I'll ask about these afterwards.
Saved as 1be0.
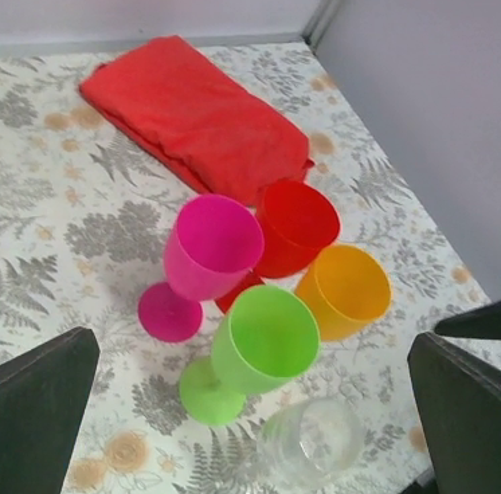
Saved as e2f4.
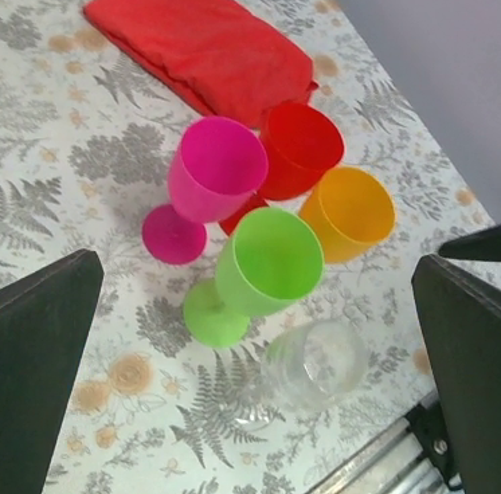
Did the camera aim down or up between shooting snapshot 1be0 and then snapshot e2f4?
down
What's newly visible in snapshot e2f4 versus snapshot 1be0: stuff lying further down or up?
down
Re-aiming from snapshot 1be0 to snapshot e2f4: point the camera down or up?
down
